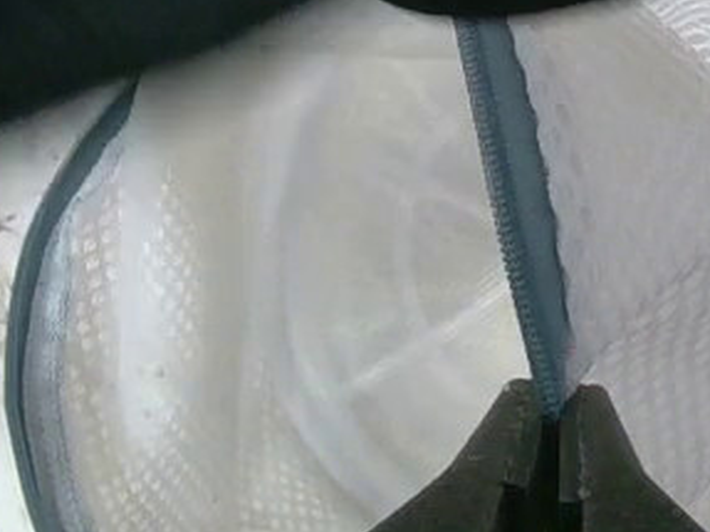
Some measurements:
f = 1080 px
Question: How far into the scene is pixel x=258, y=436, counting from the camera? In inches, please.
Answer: about 9.3 in

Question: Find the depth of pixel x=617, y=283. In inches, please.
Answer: about 6.9 in

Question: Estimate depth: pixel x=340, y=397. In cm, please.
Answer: about 24.0 cm

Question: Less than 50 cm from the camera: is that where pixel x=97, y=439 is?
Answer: yes

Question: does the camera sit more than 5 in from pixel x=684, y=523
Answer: no

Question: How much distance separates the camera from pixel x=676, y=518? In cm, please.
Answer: about 9.0 cm

